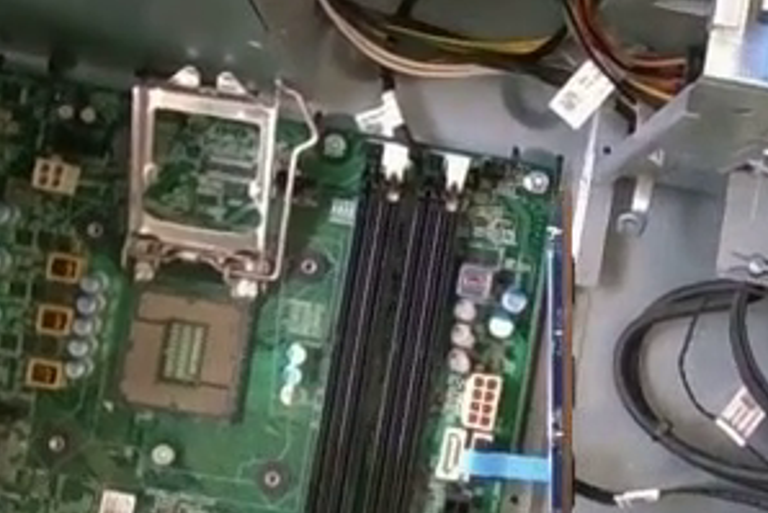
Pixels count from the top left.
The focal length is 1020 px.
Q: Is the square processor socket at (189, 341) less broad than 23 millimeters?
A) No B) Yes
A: A
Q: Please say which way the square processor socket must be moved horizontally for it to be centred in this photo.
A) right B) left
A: A
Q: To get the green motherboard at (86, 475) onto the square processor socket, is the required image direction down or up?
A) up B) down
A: A
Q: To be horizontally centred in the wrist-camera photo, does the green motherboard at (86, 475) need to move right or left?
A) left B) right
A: B
